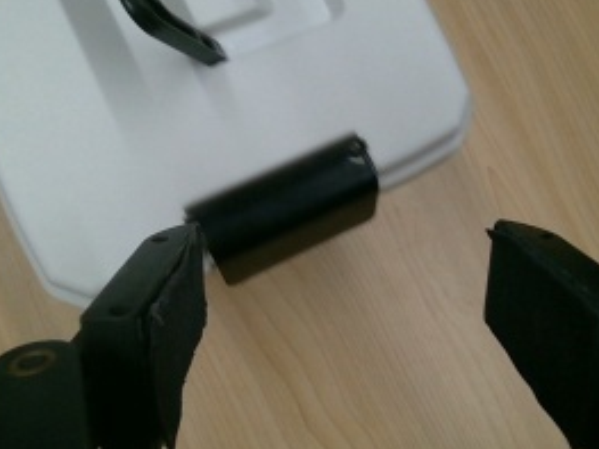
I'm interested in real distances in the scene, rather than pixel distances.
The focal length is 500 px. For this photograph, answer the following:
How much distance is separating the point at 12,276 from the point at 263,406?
0.561ft

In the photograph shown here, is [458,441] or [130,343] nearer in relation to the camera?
[130,343]

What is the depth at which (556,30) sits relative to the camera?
0.366m

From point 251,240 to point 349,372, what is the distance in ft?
0.546

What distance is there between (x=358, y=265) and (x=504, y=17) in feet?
0.715

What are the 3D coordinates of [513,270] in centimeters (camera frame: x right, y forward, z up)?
(3.9, 8.9, -0.8)

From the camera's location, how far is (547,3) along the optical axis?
0.369 m

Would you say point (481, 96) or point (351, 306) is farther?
point (481, 96)

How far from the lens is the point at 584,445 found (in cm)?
7.2

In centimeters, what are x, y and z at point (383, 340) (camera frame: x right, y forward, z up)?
(5.5, 32.0, -7.5)

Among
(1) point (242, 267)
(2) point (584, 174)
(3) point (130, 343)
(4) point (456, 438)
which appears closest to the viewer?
(3) point (130, 343)

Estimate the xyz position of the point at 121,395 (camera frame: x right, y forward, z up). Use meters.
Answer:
(-0.025, 0.070, -0.024)

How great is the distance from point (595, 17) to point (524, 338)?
1.261 feet

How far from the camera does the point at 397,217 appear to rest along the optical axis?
33.4cm

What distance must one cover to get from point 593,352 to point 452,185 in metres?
0.284

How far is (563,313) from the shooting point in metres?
0.075

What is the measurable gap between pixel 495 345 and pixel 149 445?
11.85 inches

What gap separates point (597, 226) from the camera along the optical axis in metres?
0.349

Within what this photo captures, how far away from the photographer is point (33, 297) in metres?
0.299

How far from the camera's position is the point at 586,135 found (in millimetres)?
357

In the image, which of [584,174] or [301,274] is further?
[584,174]

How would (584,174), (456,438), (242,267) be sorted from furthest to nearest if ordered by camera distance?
(584,174) → (456,438) → (242,267)

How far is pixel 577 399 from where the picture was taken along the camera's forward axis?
73mm
